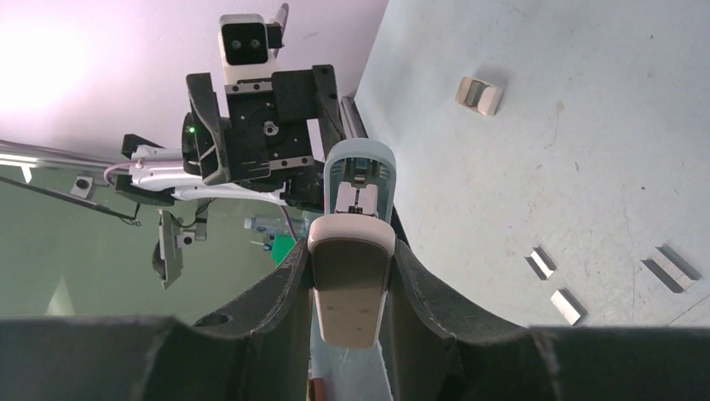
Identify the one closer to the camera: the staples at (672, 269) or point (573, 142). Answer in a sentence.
The staples at (672, 269) are closest.

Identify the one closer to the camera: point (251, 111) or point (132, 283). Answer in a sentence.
Point (251, 111) is closest.

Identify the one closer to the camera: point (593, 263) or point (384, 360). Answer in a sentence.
Point (593, 263) is closest.

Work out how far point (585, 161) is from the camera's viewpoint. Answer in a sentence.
It's roughly 28.3 cm from the lens.

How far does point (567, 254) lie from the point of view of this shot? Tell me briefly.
28.9 cm or so.

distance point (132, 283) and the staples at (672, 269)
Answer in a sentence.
The distance is about 177.7 cm.

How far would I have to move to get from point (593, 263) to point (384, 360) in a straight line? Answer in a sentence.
The distance is about 36.2 cm.

